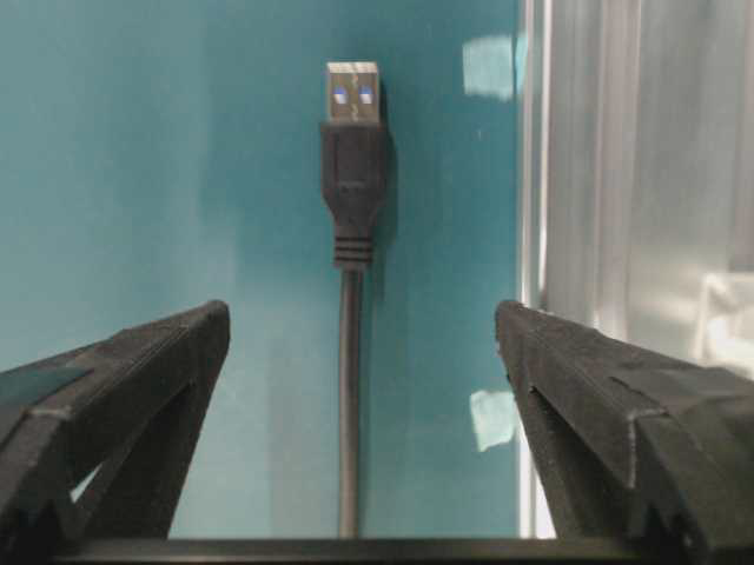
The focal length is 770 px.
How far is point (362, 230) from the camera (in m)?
0.183
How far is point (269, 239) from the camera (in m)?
0.189
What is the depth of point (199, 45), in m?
0.177
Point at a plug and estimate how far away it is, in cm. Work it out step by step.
Location: (355, 132)
Endpoints: (354, 62), (354, 270)
Size in pixels = 270 − 62 = 208 px
Physical size ≈ 4.8 cm
Distance = focal length × physical size ÷ size in pixels = 770 × 4.8 ÷ 208 = 17.8 cm
